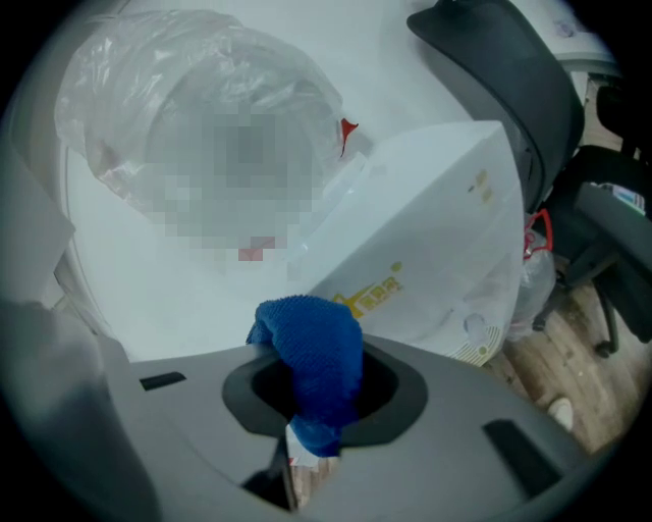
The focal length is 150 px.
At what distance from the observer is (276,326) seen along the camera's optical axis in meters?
0.07

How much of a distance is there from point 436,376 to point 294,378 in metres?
0.07

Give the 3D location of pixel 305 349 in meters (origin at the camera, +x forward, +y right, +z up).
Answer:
(0.066, -0.011, -0.043)

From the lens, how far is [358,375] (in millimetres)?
66

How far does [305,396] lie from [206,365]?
4.9cm

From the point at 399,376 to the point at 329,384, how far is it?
0.104ft

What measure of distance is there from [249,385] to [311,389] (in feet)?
0.10

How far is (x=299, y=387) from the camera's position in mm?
61

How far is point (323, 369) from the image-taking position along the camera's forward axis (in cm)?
6.2

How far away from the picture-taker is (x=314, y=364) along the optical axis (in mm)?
63

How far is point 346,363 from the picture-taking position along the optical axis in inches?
2.57

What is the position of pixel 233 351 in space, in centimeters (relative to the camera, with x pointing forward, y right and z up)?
(6.8, -5.1, -5.0)

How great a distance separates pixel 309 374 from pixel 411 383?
45mm

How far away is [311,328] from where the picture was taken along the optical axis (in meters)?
0.07

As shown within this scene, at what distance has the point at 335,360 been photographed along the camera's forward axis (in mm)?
64

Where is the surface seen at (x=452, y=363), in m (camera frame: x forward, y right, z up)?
(0.054, 0.061, -0.051)

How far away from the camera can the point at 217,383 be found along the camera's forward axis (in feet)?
0.14
